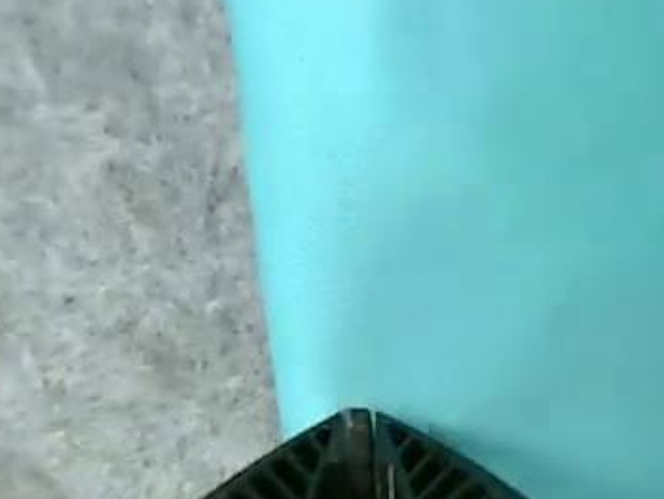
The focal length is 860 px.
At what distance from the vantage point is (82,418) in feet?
0.520

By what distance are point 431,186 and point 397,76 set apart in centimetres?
1.8

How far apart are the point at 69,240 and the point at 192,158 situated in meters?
0.025

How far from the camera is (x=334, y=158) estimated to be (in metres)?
0.139

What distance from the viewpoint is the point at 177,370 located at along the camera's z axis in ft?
0.511

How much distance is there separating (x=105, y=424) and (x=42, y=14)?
0.230ft

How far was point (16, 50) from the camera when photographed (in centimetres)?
14.6

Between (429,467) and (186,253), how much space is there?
0.060 m

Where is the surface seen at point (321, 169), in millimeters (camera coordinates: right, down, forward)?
(-2, -13, 140)

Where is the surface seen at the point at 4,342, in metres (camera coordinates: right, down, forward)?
(-0.057, 0.016, 0.156)

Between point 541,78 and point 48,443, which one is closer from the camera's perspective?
point 541,78

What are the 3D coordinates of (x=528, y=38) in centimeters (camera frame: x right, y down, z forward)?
(3.1, -3.3, 13.4)

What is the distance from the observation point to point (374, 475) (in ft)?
0.389

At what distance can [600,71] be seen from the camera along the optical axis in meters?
0.135

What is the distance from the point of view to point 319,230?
0.142 m

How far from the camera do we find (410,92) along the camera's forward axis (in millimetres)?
137

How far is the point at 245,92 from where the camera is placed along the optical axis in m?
0.142

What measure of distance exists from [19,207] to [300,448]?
0.219 ft

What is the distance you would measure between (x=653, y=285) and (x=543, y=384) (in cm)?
2.5

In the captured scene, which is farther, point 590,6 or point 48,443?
point 48,443
